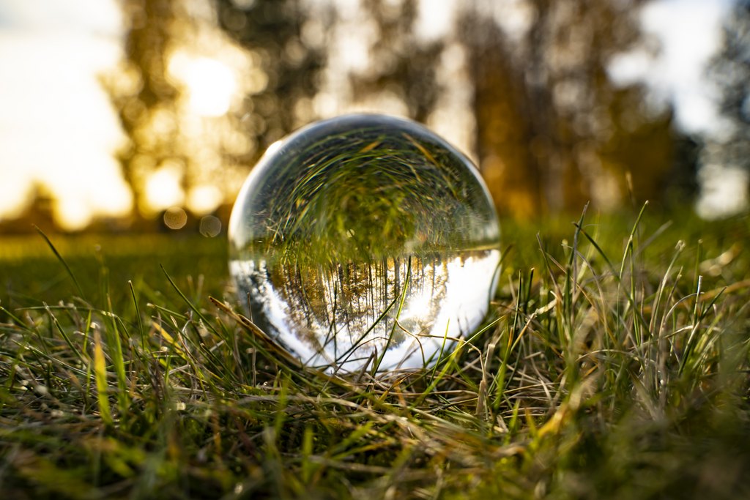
- depth from camera for the crystal ball
Options: 37.7 centimeters | 76.4 centimeters | 18.6 centimeters | 154.9 centimeters
- 18.6 centimeters
- does point (313, 281) exceed 8 centimeters in distance from the camera
Options: Yes | No
- Yes
- Quick check: how far is the crystal ball at (365, 245) from point (288, 195)?
Options: 2.8 centimeters | 1.6 centimeters
- 2.8 centimeters
- Can you measure point (341, 270) to point (313, 281)? Report lengths in cm.
- 0.9 centimeters
- does point (288, 195) exceed 30 centimeters in distance from the camera
Options: Yes | No
- No
- For this image, is point (409, 329) less than 7 centimeters away from the camera?
Options: Yes | No
- No
